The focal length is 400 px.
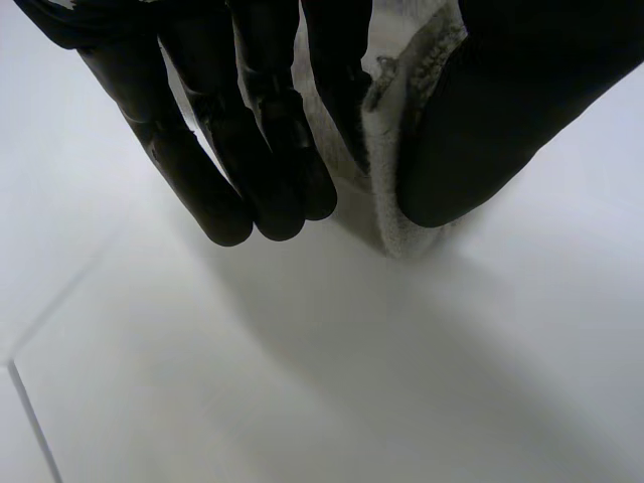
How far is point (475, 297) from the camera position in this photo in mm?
199

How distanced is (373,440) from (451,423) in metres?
0.038

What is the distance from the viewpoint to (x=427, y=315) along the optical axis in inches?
7.92

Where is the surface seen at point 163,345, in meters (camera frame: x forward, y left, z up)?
(0.231, 0.094, -0.059)

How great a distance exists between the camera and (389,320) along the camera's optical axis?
204 mm

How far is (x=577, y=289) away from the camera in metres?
0.191

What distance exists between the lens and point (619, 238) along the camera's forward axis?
19.4 centimetres

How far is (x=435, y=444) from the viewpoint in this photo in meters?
0.183

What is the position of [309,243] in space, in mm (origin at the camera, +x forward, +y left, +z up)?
(227, 8, 1)

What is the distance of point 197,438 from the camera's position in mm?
209

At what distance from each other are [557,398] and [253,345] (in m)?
0.152

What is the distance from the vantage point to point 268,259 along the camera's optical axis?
22.9 centimetres

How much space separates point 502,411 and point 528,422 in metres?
0.012

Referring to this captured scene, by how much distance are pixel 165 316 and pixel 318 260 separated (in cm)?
10.0

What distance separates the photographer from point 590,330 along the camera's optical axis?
0.185m

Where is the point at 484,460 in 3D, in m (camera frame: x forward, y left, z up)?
(0.177, -0.073, -0.097)

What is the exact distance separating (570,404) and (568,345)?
0.085 ft

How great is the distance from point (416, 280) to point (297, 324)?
6.8 centimetres
